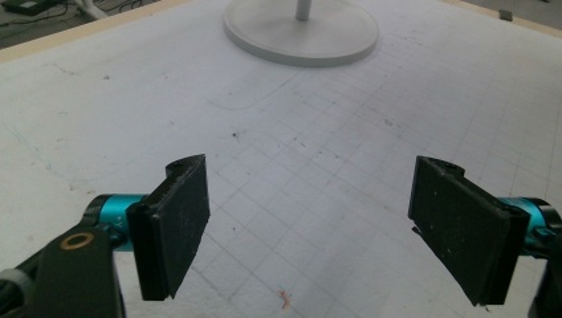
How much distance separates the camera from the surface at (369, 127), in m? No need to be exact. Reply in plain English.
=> Seen from the camera, the surface at (369, 127) lies at a depth of 0.27 m.
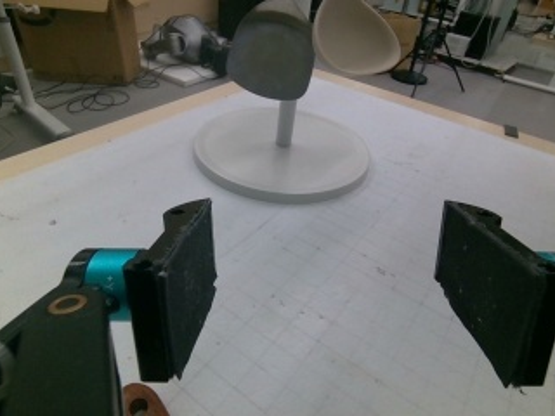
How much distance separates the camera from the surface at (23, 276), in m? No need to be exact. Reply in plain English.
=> Seen from the camera, the surface at (23, 276) lies at a depth of 0.28 m.
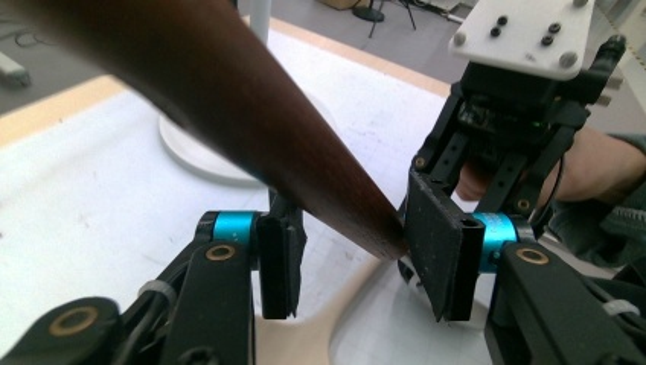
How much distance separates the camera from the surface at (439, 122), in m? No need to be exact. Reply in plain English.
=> Seen from the camera, the surface at (439, 122) lies at a depth of 0.20 m.
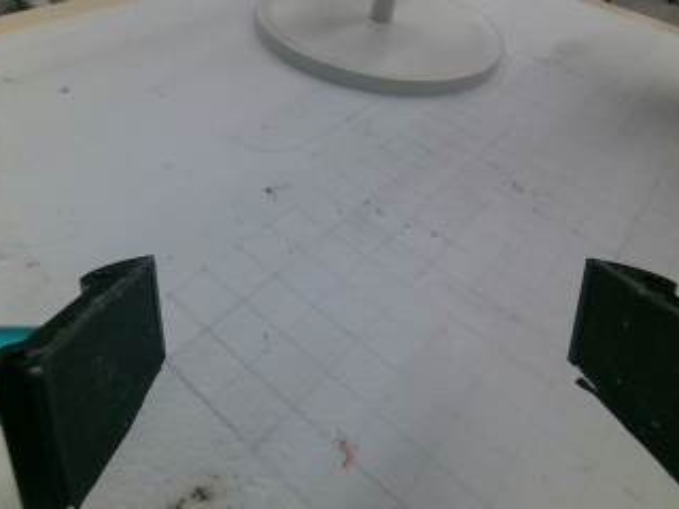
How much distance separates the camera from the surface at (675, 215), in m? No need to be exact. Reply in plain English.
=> Seen from the camera, the surface at (675, 215) lies at a depth of 0.28 m.
